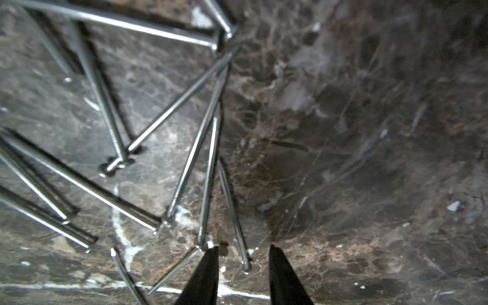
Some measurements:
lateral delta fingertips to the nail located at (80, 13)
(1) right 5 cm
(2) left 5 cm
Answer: (2)
